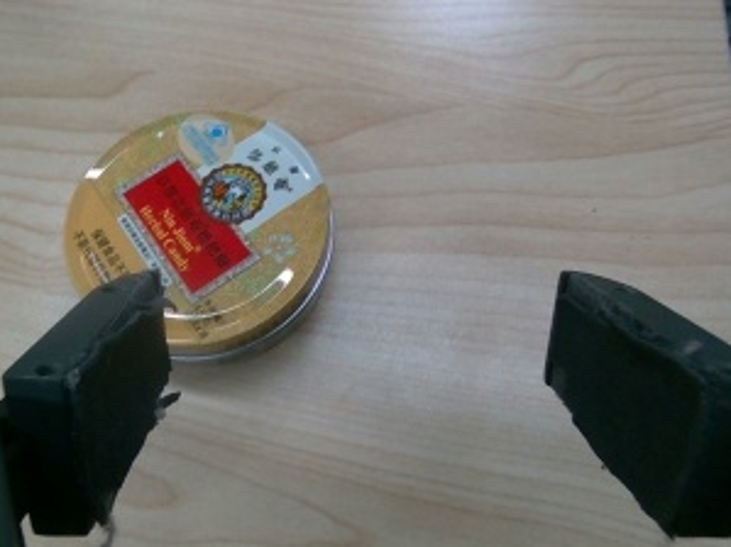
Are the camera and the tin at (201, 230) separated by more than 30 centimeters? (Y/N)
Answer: N
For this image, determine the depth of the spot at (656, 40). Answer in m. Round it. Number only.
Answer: 0.19
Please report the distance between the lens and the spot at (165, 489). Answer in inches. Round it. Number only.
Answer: 5
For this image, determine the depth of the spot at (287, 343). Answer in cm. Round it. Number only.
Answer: 15
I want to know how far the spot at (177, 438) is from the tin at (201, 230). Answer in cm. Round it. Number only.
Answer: 5
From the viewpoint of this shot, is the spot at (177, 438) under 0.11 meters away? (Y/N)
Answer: N
